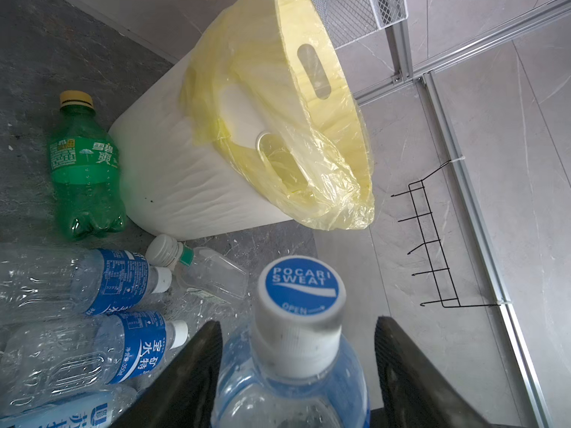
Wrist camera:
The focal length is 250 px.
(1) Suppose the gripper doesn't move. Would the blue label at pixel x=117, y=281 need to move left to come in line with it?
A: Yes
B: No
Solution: B
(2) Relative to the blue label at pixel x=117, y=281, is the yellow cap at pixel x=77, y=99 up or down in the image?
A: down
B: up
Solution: B
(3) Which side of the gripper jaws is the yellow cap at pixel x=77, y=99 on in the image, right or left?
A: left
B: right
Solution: A
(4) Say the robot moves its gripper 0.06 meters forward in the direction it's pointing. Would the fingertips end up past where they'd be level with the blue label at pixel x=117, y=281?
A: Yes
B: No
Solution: B
